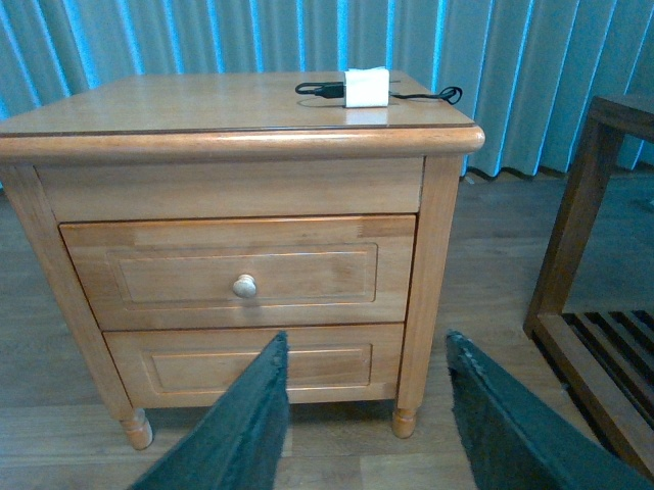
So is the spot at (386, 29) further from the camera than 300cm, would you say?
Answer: no
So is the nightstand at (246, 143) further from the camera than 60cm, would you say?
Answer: no
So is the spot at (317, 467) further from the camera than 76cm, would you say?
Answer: no
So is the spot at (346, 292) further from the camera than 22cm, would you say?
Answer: yes
